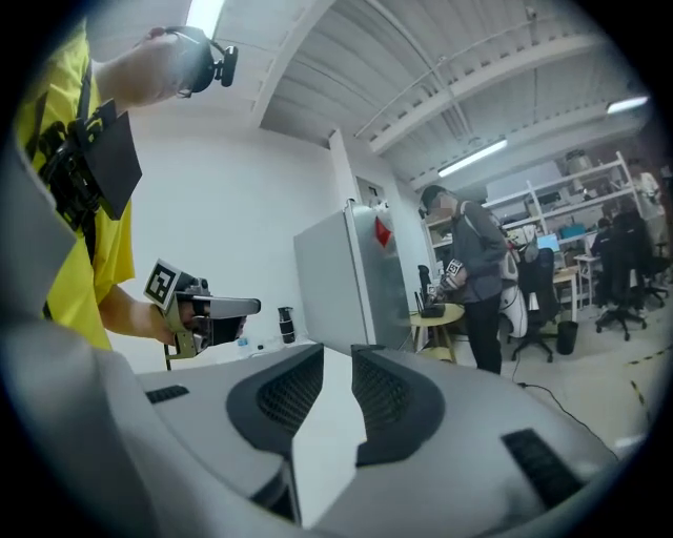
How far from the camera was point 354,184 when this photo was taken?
4.934 ft

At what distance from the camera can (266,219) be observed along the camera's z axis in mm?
1137

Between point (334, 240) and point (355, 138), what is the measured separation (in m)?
1.83

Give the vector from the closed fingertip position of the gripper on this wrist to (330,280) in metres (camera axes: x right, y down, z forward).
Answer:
(-0.037, 0.018, 0.777)

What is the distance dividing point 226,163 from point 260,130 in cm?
59.6

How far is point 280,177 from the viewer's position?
1.27 metres

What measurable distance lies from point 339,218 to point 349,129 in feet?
5.63

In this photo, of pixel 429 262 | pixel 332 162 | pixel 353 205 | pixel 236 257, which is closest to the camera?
pixel 353 205

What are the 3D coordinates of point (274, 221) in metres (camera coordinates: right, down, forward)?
(-0.500, -0.364, 1.173)

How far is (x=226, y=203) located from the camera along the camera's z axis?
3.164ft

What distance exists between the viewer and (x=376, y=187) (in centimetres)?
174.4

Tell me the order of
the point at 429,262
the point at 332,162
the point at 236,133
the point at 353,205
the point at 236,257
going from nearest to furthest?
1. the point at 353,205
2. the point at 236,257
3. the point at 236,133
4. the point at 332,162
5. the point at 429,262

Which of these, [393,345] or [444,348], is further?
[444,348]

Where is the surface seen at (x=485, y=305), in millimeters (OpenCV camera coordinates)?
(986, 255, 829)

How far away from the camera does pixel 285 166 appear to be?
132.4 cm

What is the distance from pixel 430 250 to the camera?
2.79 meters

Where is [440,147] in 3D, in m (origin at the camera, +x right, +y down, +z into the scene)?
(1.701, -2.013, 2.018)

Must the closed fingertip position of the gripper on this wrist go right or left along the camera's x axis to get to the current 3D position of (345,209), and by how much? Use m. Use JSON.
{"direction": "right", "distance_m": 0.042}

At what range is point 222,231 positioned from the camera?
92.4 centimetres

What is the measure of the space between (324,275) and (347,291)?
19.1cm

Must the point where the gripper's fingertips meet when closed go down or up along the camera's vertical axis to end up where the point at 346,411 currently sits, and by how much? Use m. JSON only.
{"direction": "down", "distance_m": 0.365}

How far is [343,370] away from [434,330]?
1.22 metres

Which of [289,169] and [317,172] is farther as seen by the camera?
[317,172]

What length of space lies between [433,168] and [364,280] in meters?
3.32

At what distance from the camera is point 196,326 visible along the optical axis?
0.19 m

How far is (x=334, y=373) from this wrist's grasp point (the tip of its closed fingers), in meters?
0.61

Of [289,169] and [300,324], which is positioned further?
[289,169]
